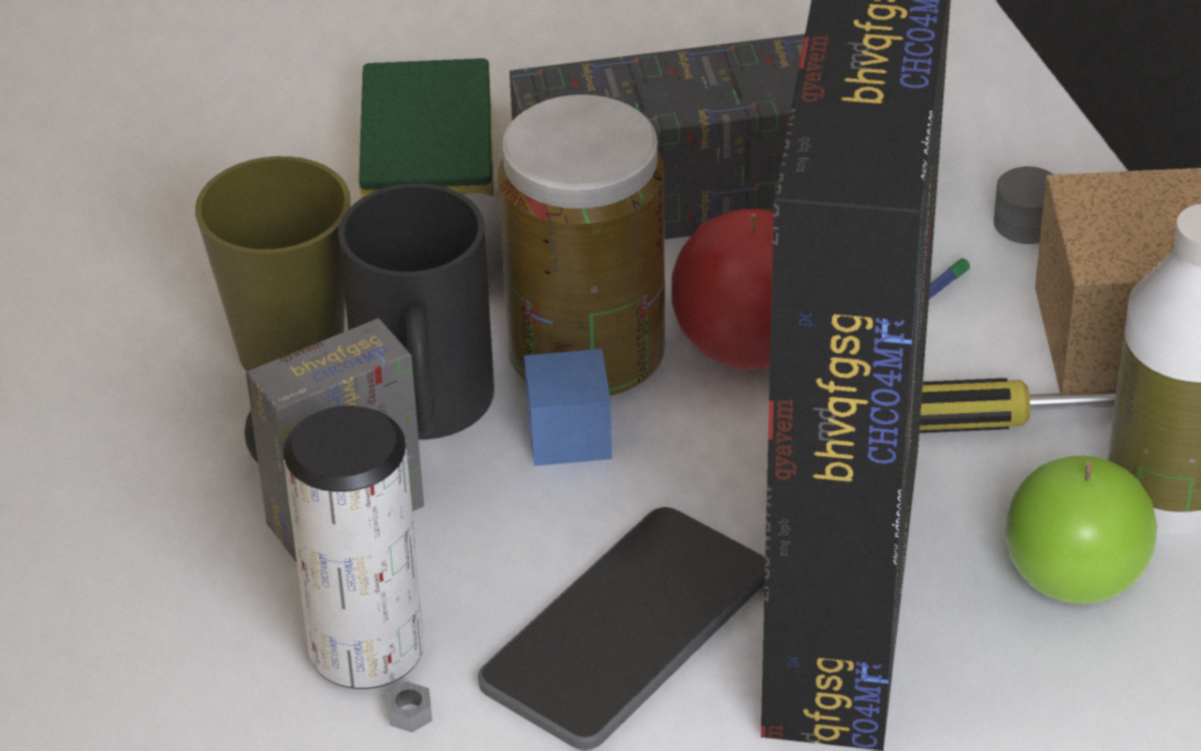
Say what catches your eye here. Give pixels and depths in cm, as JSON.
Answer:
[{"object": "jar", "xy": [584, 236], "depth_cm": 138.5}, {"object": "nut", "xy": [407, 697], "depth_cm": 131.2}]

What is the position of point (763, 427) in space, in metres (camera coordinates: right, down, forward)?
(0.081, 0.026, 1.446)

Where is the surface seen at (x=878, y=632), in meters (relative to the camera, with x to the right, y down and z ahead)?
(0.119, 0.109, 1.237)

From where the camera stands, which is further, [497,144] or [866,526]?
[497,144]

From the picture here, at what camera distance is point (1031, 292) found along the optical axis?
1.518 metres

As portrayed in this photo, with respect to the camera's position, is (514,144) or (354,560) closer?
(354,560)

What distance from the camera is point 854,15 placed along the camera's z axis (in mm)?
1176

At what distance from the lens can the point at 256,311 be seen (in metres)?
1.437

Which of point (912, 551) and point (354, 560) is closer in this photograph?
point (354, 560)

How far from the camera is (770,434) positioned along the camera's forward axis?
1170 millimetres

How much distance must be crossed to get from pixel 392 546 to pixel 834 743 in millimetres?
215

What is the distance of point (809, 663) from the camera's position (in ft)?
4.124

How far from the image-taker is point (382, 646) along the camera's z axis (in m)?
1.301

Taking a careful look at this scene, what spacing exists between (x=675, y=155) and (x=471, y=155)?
0.115 meters

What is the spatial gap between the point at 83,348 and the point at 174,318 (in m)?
0.050

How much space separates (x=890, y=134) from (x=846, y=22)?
0.076 meters

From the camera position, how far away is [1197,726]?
1.296 metres

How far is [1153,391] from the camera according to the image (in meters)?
1.333
